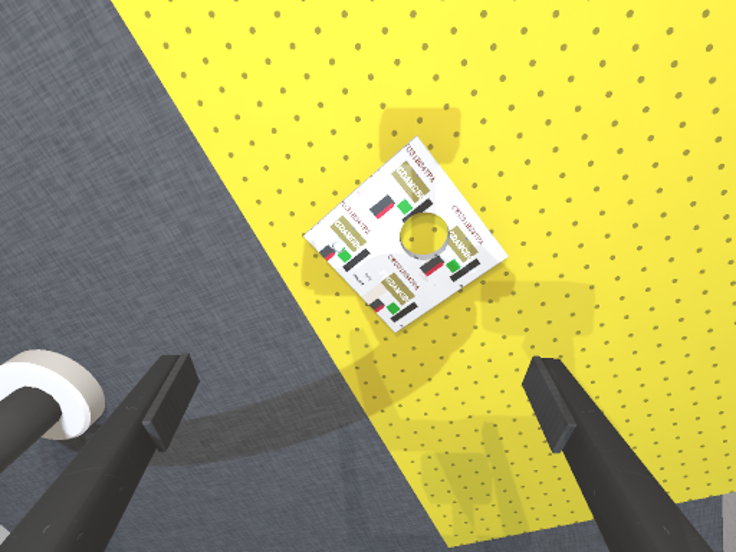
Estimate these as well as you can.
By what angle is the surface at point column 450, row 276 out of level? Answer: 0°
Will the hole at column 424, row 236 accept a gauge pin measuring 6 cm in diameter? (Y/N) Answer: N
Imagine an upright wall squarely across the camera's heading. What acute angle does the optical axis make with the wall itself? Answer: 24°
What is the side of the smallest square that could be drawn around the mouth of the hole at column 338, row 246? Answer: 1 cm
